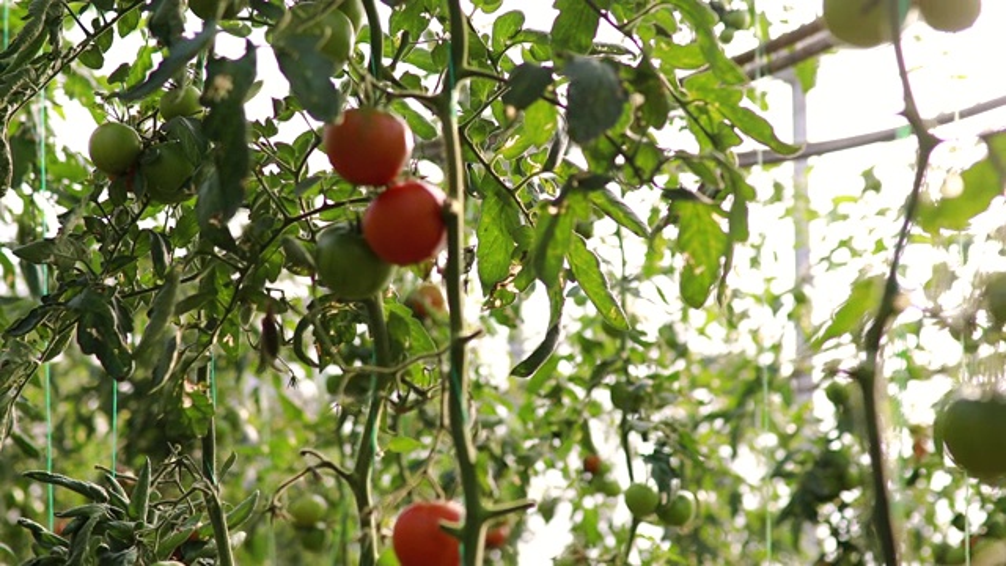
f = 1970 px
- Say the depth of the tomato cluster at pixel column 392, row 208.
1. 5 feet
2. 8 feet
- 1. 5 feet
- Range to the green tomato at pixel column 349, row 264?
1. 9 feet
2. 5 feet
3. 3 feet
4. 2 feet
- 2. 5 feet
- Guess how far the green leaf at pixel column 227, row 137 is from the lens.
1. 3 feet
2. 9 feet
3. 5 feet
- 3. 5 feet
- which of the red tomato at pixel column 406, row 222 and the serrated leaf at pixel column 495, row 233 does the camera see from farther away
1. the serrated leaf
2. the red tomato
- 1. the serrated leaf
- closer one? point column 164, row 143 / point column 593, row 118
1. point column 593, row 118
2. point column 164, row 143
- 1. point column 593, row 118
- How far is point column 426, row 228 from me, looking through this camera?
1. 7 feet
2. 5 feet
3. 11 feet
4. 3 feet
- 2. 5 feet
- Tell me how far into the scene point column 101, row 313 sits, measured from the camera.
1. 6 feet
2. 3 feet
- 1. 6 feet
